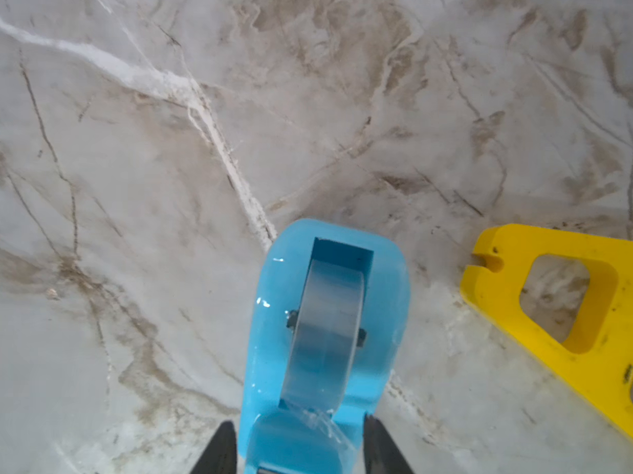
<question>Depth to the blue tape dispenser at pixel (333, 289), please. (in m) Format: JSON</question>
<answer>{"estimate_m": 0.113}</answer>
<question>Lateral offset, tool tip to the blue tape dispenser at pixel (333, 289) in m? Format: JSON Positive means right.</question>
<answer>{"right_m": 0.010}</answer>
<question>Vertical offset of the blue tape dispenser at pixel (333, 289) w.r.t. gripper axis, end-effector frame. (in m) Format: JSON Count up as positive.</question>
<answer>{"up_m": 0.025}</answer>
